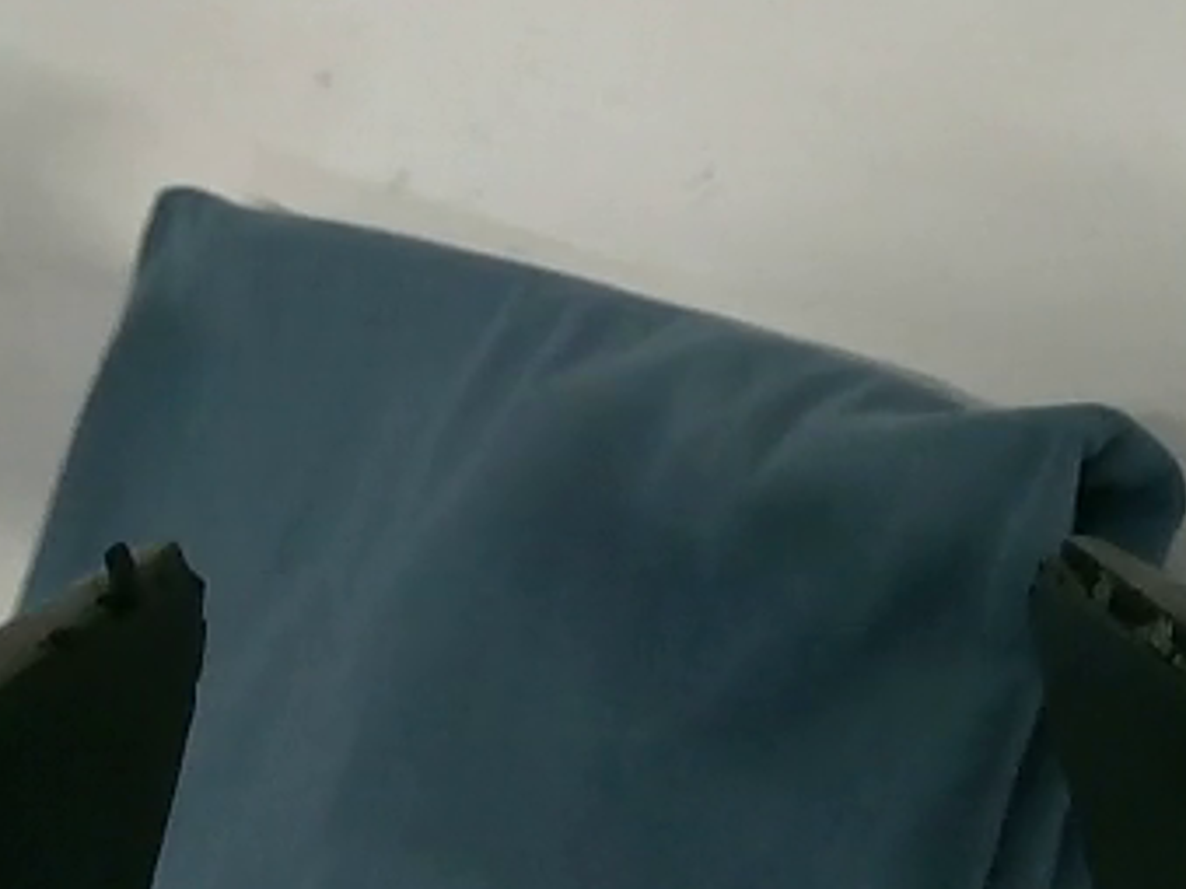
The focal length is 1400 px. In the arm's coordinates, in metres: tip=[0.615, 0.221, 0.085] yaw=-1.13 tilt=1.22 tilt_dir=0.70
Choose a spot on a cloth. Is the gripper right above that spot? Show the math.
Cloth: pixel (620, 845)
Spot straight below the gripper: (892, 641)
Offset right in the picture ≈ -0.053 m
Offset up in the picture ≈ -0.029 m
Picture right, in the arm's axes = (cos(yaw), sin(yaw)) = (cos(-1.13), sin(-1.13)) = (0.427, -0.904)
Picture up, in the arm's axes = (-sin(yaw), cos(yaw)) = (0.904, 0.427)
Move = offset right × picture right + offset up × picture up = -0.053 × (0.427, -0.904) + (-0.029) × (0.904, 0.427) = (-0.049, 0.036) m
New position = tip + move = (0.615, 0.221) + (-0.049, 0.036) = (0.566, 0.257) m
Length of the move = √((-0.049)² + 0.036²) = 0.061 m
Lined up (within 0.02 m)? 0.061 ≥ 0.02, so no
